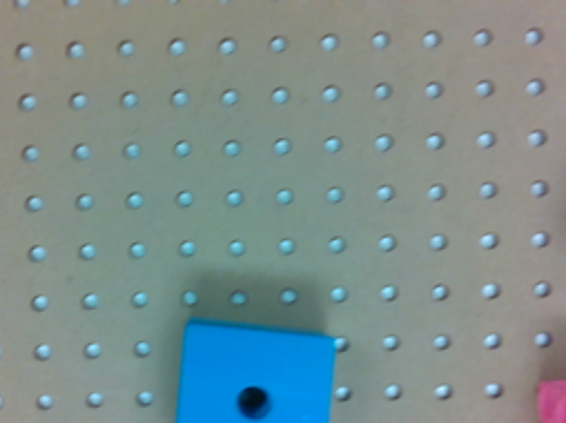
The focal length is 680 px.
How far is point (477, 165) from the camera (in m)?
0.343
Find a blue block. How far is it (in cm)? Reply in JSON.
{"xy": [257, 384], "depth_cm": 31.8}
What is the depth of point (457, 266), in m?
0.345
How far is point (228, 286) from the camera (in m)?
0.346
